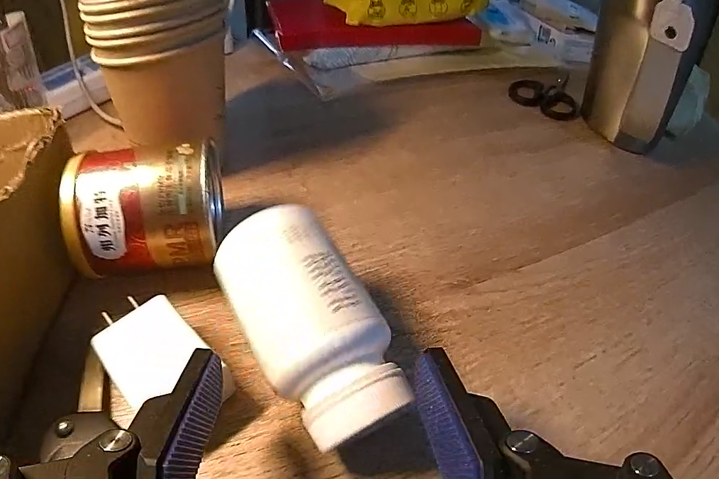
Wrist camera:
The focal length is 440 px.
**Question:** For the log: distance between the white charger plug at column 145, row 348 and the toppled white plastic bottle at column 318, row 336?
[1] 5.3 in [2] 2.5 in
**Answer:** [2]

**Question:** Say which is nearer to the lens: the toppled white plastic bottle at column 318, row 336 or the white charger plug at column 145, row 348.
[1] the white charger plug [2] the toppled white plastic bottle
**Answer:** [2]

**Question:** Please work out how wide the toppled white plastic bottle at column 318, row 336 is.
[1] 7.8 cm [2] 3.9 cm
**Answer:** [2]

